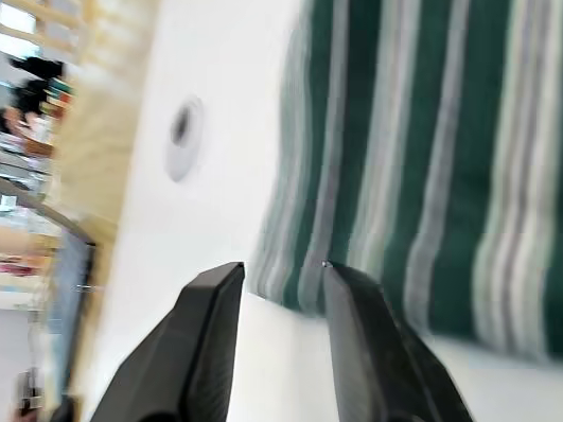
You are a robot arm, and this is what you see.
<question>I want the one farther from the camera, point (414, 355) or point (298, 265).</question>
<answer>Point (298, 265).</answer>
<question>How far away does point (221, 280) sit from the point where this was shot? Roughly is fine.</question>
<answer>3 inches.</answer>
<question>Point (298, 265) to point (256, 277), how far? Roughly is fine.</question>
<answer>1 inch.</answer>
